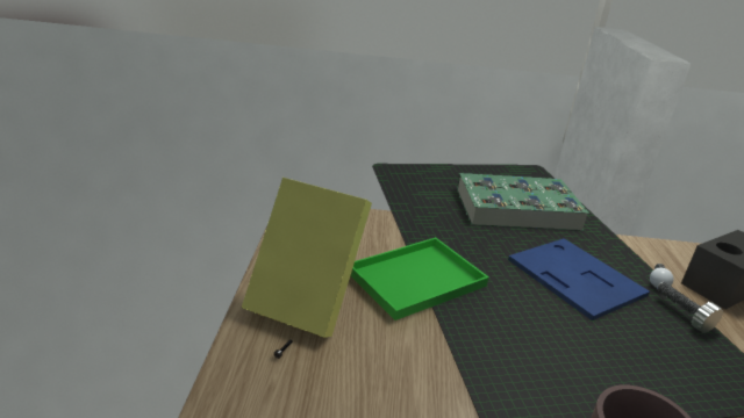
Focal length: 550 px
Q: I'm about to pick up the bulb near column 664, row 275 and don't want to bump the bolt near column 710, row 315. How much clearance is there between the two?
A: 9 mm
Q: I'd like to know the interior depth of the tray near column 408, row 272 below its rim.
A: 12 mm
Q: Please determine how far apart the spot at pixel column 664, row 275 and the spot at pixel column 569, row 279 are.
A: 132 mm
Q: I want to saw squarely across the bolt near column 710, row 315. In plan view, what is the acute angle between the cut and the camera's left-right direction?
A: 28°
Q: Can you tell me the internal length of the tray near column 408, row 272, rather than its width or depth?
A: 150 mm
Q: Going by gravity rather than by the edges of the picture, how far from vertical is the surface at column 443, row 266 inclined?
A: 90°
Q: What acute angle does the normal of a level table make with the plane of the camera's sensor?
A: 28°
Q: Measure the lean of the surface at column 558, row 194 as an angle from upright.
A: 90°
